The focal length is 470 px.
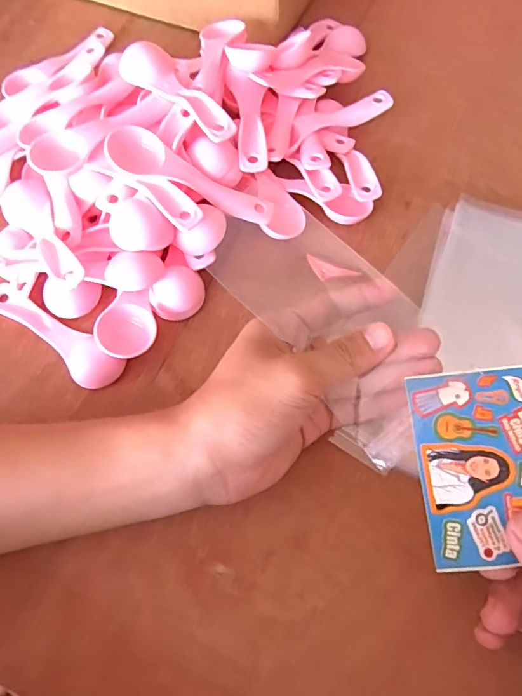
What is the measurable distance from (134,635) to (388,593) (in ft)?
0.438

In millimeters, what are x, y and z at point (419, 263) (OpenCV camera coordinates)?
(108, -57, 321)

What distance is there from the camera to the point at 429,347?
249mm

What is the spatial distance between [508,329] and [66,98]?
0.350 m

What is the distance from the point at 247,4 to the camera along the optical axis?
0.390 metres

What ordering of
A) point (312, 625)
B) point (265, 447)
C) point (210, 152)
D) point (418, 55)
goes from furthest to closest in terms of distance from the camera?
point (418, 55) → point (210, 152) → point (312, 625) → point (265, 447)

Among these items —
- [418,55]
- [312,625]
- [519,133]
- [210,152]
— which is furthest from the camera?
[418,55]

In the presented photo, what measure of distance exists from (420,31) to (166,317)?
360 millimetres

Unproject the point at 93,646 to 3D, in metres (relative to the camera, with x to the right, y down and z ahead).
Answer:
(-0.086, 0.153, 0.242)

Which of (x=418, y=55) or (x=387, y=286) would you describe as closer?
(x=387, y=286)

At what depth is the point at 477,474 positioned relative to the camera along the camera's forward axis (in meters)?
0.218

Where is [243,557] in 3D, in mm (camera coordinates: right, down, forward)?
(-10, 115, 259)

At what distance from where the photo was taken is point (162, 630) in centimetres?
24.4

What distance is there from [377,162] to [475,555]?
286mm

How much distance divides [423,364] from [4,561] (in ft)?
0.827

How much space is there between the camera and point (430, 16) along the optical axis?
1.442ft

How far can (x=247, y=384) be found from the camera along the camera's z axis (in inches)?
8.49

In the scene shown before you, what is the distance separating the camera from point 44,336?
0.310 metres

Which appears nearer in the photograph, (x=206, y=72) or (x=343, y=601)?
(x=343, y=601)

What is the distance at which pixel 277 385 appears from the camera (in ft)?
0.697

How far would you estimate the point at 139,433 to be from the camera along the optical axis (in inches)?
8.61

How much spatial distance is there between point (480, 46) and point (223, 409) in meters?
0.419

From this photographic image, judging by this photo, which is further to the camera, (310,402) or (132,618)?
(132,618)
